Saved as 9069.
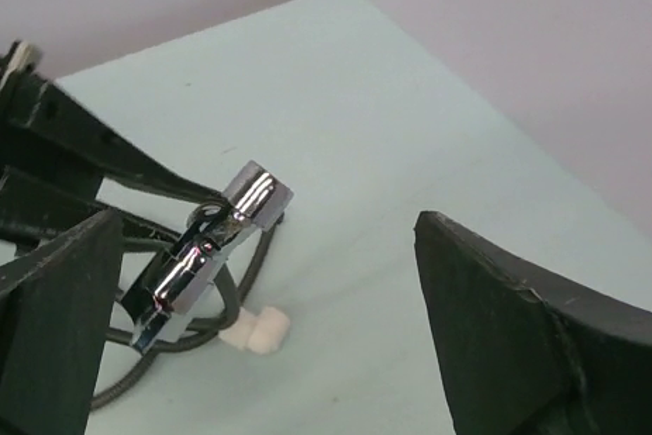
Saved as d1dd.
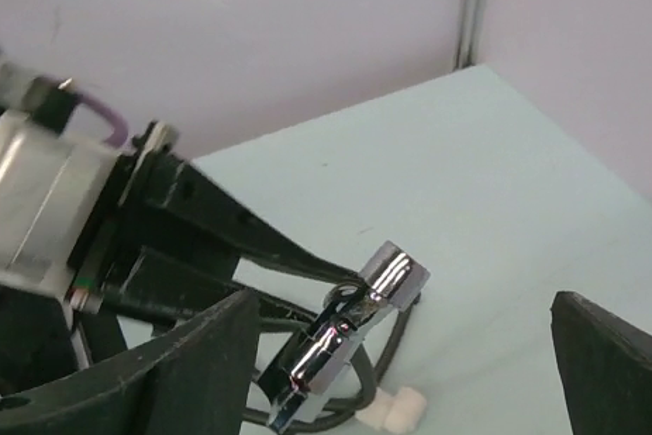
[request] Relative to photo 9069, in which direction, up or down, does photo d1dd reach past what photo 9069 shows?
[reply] up
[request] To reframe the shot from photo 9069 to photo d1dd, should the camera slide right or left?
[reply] left
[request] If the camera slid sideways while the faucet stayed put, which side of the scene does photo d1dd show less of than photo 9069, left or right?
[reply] right
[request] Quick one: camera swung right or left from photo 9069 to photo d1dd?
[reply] left
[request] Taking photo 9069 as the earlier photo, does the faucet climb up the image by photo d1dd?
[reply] no
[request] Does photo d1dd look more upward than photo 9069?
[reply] yes
